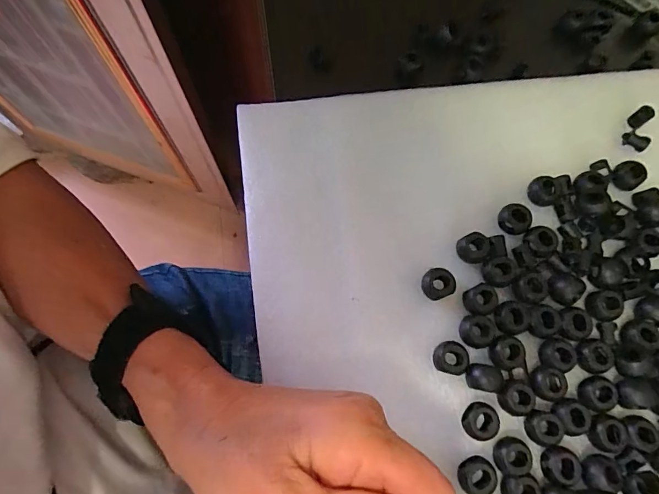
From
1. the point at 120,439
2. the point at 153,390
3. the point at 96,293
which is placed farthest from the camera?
the point at 120,439

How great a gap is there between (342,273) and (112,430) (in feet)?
0.610

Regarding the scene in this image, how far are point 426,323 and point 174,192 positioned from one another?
32.75 inches

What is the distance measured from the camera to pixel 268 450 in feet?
0.515

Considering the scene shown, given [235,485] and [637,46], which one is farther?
[637,46]

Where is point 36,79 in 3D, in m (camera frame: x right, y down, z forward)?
(-0.468, -0.268, 0.692)

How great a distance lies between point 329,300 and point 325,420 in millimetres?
85

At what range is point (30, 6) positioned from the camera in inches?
20.06

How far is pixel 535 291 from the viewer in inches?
9.12

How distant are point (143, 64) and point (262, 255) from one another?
40.1cm

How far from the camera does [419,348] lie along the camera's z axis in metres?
0.228

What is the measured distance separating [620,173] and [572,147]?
0.031 meters

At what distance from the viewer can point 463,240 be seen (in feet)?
0.788

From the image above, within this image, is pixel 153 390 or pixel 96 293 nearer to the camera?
pixel 153 390

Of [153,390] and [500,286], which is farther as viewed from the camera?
[500,286]

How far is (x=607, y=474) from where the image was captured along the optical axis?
0.666ft

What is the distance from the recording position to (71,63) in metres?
0.605

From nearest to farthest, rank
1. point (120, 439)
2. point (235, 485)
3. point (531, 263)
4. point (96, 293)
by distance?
point (235, 485)
point (96, 293)
point (531, 263)
point (120, 439)

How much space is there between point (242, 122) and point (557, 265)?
19.9 cm

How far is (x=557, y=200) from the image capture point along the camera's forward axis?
0.247m

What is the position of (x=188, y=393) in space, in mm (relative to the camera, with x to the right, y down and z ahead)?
(-60, 62, 183)

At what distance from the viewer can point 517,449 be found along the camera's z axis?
0.208m

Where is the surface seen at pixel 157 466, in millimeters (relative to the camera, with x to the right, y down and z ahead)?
(-115, 148, 292)
